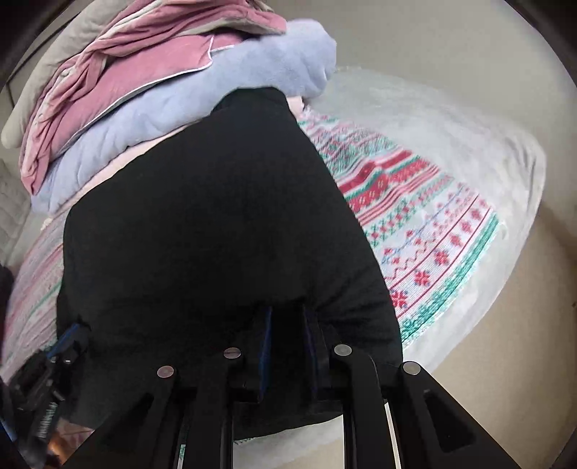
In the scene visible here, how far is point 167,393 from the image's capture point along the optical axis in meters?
0.051

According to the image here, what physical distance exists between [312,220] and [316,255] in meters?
0.022

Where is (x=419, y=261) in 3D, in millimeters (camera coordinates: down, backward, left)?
(8, -167, -109)

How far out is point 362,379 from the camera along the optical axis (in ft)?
0.201

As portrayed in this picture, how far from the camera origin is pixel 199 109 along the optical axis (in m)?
0.302

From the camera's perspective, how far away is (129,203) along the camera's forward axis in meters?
0.140

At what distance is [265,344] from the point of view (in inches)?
3.22

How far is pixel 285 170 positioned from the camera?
5.53 inches

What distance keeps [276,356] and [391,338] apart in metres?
0.060

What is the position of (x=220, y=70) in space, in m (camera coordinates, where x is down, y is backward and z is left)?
(-0.286, -0.254, 0.111)

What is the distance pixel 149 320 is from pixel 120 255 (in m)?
0.055

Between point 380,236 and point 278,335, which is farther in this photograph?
point 380,236

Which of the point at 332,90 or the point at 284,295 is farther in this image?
the point at 332,90

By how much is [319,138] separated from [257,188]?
0.690 ft

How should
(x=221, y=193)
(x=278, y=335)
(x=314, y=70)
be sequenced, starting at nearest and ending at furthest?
1. (x=278, y=335)
2. (x=221, y=193)
3. (x=314, y=70)

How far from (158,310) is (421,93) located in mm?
706

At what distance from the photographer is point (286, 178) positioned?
138mm

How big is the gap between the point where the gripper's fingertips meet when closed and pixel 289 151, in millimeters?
108

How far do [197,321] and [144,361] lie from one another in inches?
1.96

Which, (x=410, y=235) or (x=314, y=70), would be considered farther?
(x=314, y=70)

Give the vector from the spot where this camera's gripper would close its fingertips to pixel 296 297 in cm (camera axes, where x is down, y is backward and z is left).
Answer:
(-1.3, 1.9, -0.2)

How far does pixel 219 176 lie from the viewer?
0.462ft

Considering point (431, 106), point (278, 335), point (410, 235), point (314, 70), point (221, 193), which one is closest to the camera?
point (278, 335)

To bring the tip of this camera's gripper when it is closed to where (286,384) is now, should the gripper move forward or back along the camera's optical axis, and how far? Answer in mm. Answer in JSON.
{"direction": "back", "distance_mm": 37}

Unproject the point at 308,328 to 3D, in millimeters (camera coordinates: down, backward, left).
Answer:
(33, -90, -8)

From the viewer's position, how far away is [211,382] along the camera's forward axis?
2.30 inches

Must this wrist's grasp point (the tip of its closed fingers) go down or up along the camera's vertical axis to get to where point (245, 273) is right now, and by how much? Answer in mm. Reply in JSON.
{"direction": "up", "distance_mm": 25}
